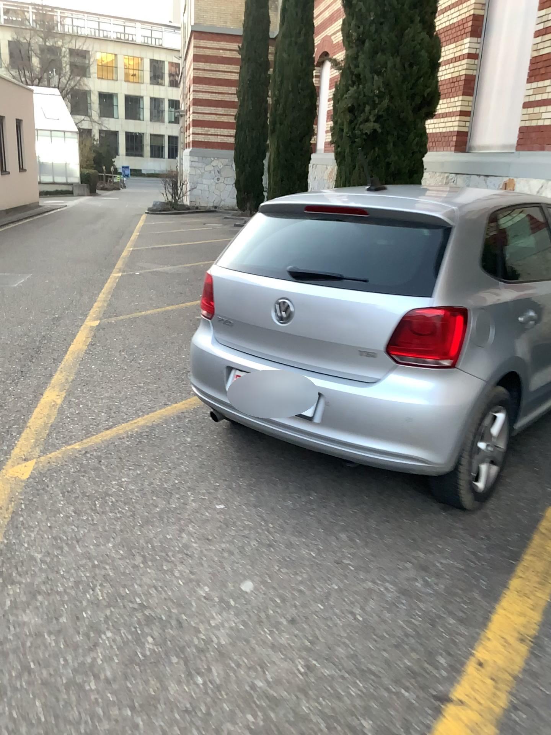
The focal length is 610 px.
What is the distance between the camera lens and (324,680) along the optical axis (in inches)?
73.4

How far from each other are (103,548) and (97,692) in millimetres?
765

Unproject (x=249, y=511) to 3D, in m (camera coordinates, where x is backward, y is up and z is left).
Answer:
(-2.83, -0.70, 0.11)

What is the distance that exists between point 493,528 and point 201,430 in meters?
1.73

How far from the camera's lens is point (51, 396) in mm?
3928

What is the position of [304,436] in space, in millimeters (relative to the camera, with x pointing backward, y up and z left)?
(-2680, -338, -131)

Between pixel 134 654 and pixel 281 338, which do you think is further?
pixel 281 338

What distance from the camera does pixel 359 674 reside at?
1891 mm

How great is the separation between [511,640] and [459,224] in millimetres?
1572

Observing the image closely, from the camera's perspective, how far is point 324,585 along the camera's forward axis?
7.59ft

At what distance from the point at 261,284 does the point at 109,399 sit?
69.5 inches

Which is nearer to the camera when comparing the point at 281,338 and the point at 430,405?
the point at 430,405

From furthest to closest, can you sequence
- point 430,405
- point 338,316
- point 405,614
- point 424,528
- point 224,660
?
point 424,528
point 338,316
point 430,405
point 405,614
point 224,660

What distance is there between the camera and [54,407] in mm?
3883

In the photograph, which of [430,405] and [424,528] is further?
[424,528]

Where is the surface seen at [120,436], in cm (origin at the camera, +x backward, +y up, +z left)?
(-353, -44, 89)

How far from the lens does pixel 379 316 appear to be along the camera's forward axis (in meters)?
2.48

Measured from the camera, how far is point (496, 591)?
2301 mm

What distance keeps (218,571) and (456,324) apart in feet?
4.40

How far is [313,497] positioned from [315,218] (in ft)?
4.37

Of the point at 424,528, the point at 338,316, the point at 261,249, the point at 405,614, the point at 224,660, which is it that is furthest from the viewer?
the point at 261,249

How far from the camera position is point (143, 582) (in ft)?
7.56

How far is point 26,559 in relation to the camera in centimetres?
243
